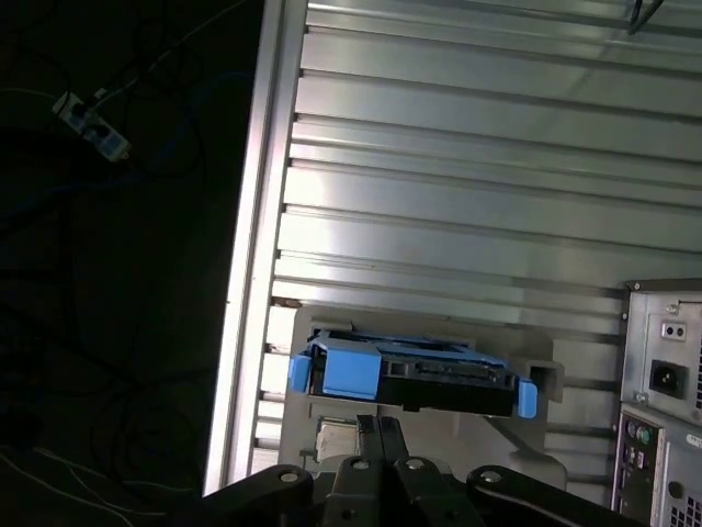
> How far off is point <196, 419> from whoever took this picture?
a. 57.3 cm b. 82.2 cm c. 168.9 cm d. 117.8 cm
d
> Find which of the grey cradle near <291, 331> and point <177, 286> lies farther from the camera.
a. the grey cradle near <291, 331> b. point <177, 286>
b
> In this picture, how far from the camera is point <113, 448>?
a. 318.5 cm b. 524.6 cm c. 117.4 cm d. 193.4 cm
c
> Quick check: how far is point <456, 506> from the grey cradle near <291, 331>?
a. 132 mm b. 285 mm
b
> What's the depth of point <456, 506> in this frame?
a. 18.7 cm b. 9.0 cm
b
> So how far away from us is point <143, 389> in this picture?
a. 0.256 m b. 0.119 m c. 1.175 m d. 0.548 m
c
